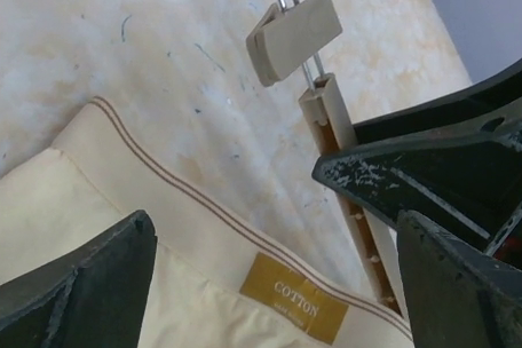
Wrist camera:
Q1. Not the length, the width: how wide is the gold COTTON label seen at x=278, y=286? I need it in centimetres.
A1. I'd put it at 2.2 cm.

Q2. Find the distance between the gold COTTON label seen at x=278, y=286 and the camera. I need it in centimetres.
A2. It's 25.2 cm away.

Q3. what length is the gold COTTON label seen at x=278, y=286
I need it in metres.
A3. Roughly 0.057 m.

